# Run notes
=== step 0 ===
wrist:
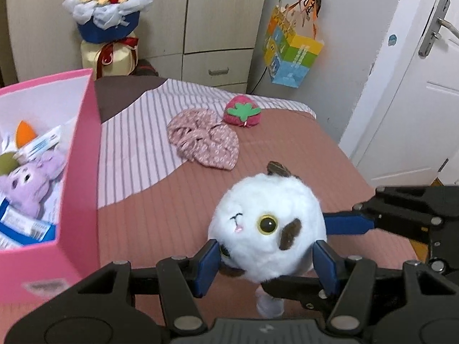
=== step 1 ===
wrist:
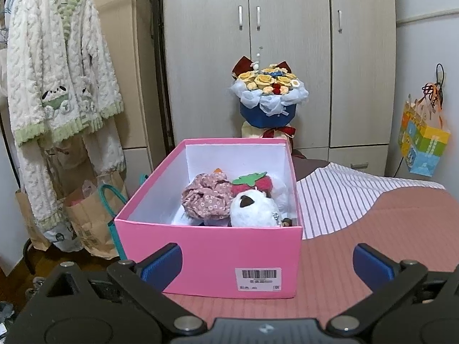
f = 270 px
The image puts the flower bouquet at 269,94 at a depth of 82.2 cm.
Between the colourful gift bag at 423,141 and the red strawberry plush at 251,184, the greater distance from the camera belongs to the colourful gift bag.
